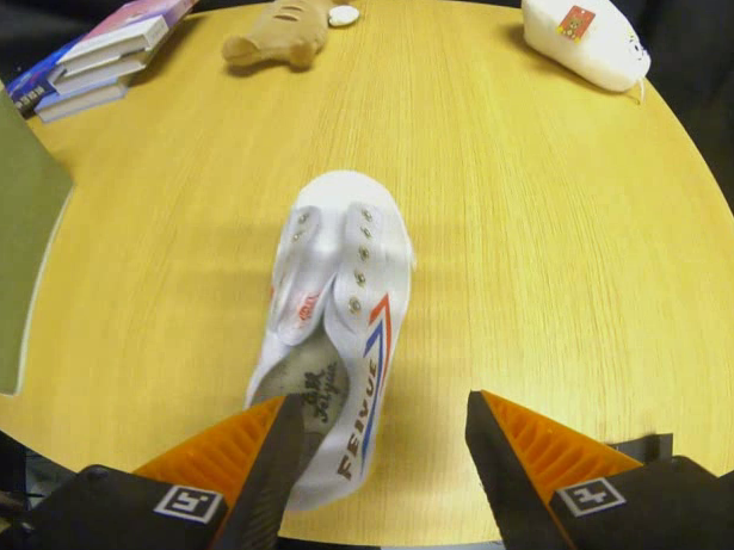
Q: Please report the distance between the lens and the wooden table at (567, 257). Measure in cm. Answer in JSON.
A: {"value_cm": 27.2}
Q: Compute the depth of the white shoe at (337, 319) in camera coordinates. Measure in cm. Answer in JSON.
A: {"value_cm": 18.8}
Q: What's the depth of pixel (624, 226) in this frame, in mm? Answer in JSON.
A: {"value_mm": 281}
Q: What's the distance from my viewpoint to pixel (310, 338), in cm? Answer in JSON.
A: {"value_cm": 19.7}
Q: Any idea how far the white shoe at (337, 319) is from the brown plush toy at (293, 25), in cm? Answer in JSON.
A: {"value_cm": 40.8}
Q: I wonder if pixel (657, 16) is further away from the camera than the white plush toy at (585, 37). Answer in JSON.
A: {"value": true}
